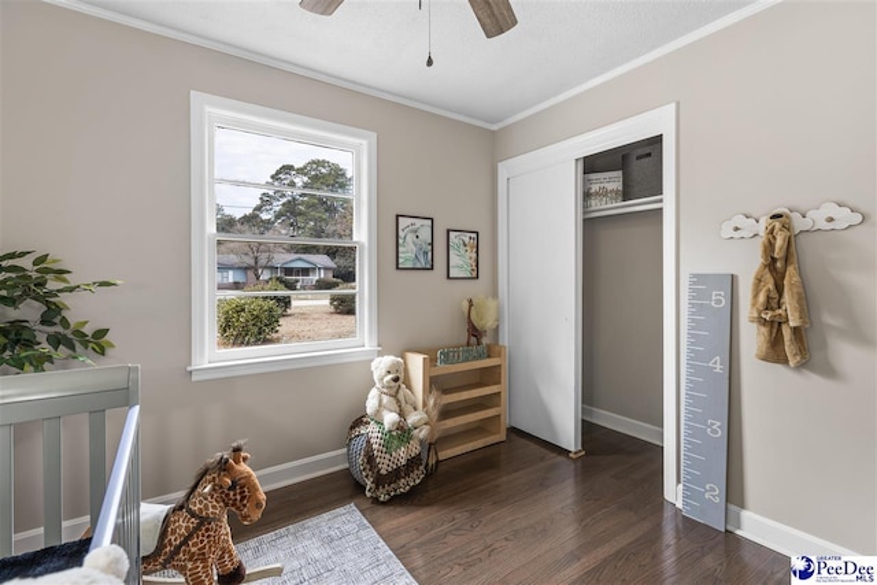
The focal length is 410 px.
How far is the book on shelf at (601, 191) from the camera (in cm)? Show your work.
Edge pixels: (583, 189), (622, 189)
Physical size ≈ 30.6 cm
Apparent size = 622 − 583 = 39 px
Distance = focal length × physical size / apparent size = 410 × 30.6 / 39 = 321.7 cm
